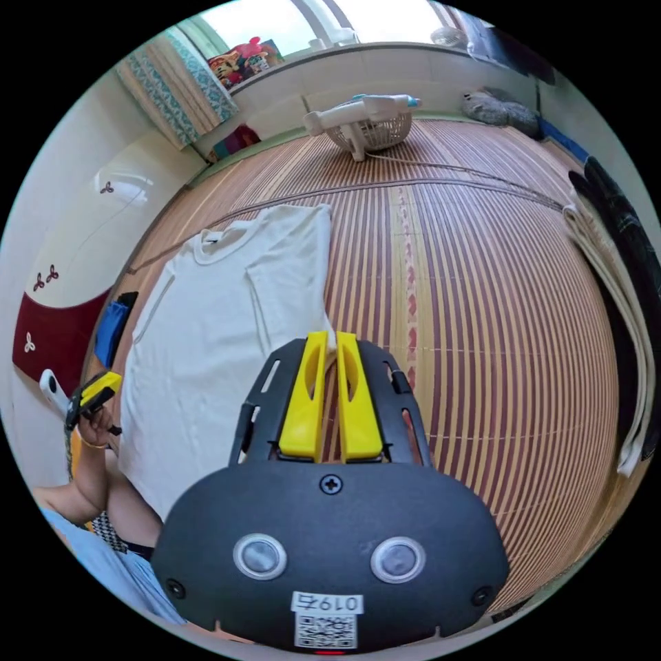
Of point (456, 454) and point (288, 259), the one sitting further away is point (288, 259).
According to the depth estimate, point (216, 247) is 0.491m from the camera.
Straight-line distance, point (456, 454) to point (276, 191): 0.846m.
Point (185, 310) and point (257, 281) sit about 0.266m from each other.
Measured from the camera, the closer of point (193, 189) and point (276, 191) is point (276, 191).
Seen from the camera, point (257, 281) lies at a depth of 0.374m.
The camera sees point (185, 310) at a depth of 0.443m.
